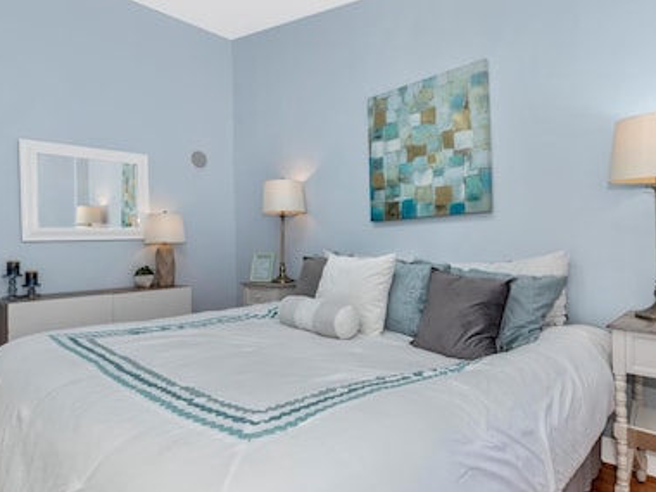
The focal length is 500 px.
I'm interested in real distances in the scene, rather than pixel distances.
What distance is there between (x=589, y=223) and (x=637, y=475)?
3.95 feet

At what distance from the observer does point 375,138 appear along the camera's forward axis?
334 cm

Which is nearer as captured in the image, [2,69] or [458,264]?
[458,264]

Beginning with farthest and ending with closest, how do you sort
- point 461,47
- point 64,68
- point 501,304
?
1. point 64,68
2. point 461,47
3. point 501,304

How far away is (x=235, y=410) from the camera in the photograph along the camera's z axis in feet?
4.15

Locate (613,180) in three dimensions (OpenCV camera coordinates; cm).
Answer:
(125, -29, 212)

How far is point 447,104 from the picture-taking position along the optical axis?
2.96m

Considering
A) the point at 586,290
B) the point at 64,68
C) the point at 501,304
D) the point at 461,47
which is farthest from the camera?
the point at 64,68

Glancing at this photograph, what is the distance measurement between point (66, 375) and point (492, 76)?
8.26 ft

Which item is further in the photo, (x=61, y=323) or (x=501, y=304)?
(x=61, y=323)

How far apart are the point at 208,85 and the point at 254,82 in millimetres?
419

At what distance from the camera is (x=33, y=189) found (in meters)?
3.45

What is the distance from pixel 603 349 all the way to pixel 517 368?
0.72 m

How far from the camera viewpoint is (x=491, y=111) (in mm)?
2798

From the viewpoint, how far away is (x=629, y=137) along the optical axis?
2.00m

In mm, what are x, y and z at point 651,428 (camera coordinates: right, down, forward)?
(1349, 759, 2043)

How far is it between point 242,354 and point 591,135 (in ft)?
6.52

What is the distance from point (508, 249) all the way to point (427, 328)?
930mm

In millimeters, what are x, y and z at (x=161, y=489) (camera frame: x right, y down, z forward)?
(-303, 445, 943)

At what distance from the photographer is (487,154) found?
110 inches

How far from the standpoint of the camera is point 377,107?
10.9 feet

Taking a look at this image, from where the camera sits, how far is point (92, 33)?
12.1ft

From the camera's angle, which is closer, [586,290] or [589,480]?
[589,480]
